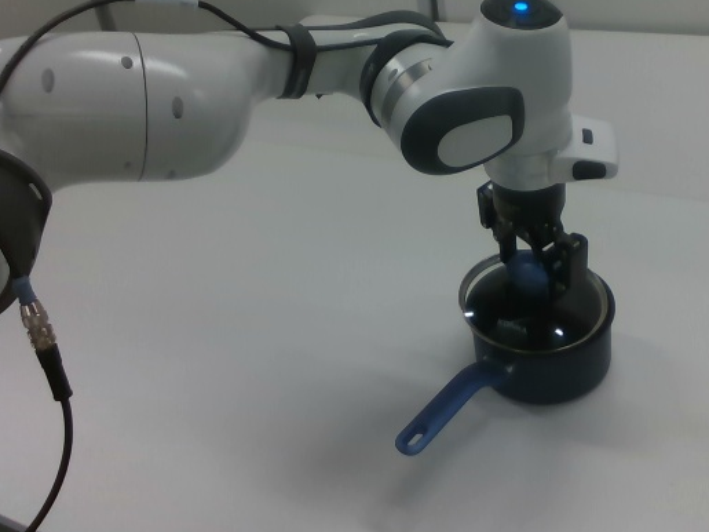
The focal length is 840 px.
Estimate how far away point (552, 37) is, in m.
0.699
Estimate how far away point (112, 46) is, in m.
0.582
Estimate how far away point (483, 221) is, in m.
0.947
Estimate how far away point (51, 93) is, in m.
0.553
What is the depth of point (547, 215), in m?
0.834
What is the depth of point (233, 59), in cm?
62.9
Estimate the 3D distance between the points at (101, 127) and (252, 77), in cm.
13.4
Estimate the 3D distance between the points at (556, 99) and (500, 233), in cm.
22.5
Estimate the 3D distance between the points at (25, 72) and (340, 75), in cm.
29.2
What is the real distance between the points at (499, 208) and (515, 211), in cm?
2.4
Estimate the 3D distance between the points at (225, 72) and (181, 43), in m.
0.038
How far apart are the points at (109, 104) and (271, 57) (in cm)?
17.9
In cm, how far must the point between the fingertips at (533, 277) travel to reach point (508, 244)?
4.7
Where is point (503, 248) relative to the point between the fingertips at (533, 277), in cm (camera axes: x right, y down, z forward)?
-3.4, -3.3, 0.3
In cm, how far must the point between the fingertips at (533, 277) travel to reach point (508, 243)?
4.8
